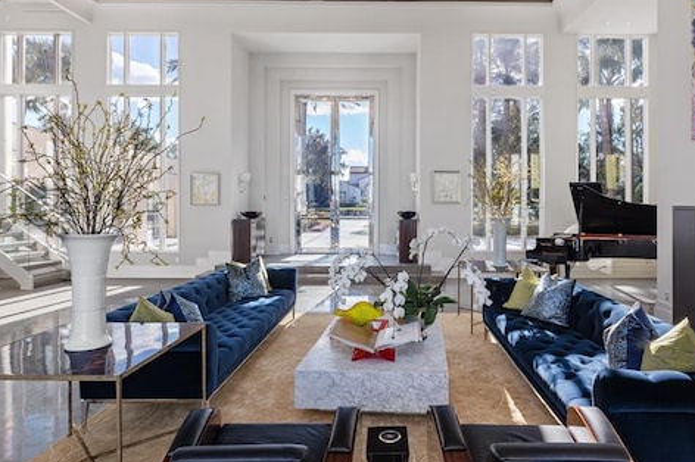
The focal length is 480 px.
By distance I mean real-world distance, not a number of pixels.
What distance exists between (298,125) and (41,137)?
16.3 ft

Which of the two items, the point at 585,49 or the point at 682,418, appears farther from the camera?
the point at 585,49

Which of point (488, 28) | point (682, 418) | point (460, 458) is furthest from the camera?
point (488, 28)

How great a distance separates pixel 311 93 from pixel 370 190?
2.44m

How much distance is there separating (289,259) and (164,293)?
5971mm

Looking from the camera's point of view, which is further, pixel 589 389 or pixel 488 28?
pixel 488 28

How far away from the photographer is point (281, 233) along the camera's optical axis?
1040 cm

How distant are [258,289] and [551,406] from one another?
322 centimetres

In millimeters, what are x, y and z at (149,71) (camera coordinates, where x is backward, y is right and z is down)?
(-9452, -3778, -3086)

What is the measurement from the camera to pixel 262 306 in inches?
182

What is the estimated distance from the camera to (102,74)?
30.4 feet

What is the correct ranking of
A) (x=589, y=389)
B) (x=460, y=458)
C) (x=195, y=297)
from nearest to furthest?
1. (x=460, y=458)
2. (x=589, y=389)
3. (x=195, y=297)

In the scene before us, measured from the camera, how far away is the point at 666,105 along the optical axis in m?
5.04

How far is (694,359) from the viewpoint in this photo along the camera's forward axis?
218cm

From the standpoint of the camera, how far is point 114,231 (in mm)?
2592

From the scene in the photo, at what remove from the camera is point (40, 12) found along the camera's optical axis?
9.33 meters

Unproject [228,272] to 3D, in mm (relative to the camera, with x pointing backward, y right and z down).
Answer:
(-5082, -1198, 420)

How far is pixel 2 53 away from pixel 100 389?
9186 mm

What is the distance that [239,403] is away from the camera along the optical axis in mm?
3468

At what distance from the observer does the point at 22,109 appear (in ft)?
31.9

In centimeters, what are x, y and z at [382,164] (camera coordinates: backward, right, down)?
(-1016, 75, -144)

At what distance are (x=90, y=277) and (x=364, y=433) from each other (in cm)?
169

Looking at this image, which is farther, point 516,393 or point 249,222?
point 249,222
